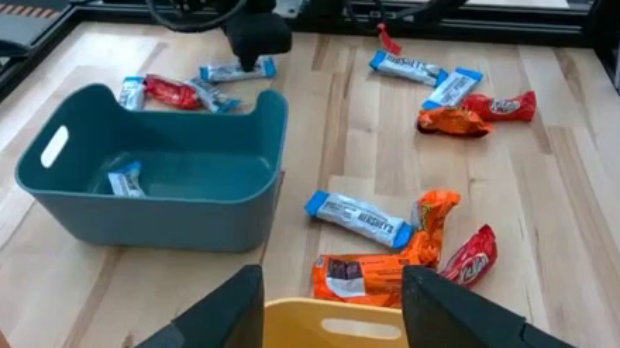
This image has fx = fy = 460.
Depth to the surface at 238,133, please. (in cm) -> 43.9 cm
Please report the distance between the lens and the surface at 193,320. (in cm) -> 7.4 cm
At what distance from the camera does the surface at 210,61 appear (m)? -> 0.599 m
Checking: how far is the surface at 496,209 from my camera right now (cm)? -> 41.6 cm
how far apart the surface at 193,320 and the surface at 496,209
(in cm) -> 39.0 cm
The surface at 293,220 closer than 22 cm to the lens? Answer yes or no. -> no
